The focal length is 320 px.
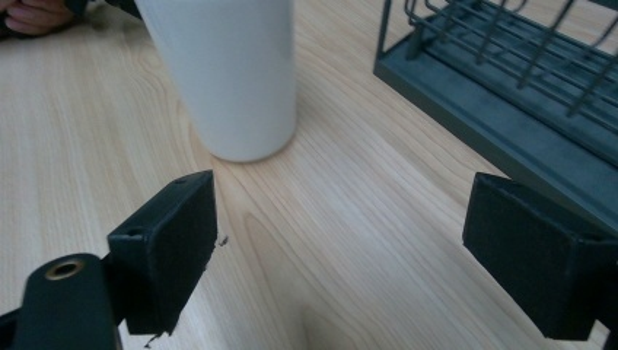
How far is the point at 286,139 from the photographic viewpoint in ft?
0.66

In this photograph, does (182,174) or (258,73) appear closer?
(258,73)

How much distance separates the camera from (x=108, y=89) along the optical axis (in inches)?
9.86

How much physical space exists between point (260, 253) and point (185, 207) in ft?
0.31

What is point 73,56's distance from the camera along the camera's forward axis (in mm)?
281

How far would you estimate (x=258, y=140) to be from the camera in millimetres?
185

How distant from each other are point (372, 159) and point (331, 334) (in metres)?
0.10

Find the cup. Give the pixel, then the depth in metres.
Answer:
(225, 72), 0.145 metres

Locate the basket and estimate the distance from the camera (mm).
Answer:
[510,80], 208 mm

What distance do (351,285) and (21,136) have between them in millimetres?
245

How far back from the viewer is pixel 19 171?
7.87 inches

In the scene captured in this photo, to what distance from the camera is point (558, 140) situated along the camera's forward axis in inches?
7.12

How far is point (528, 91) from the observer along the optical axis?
200 millimetres

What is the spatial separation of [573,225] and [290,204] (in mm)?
133

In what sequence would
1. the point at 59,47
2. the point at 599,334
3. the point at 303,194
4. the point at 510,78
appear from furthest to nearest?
the point at 59,47 > the point at 510,78 > the point at 303,194 > the point at 599,334

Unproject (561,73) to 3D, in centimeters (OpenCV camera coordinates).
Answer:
(15.5, -6.2, 19.2)

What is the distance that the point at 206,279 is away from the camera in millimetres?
155

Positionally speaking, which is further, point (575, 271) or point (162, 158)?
point (162, 158)

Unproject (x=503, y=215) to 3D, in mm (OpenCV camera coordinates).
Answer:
(49, 10, 80)
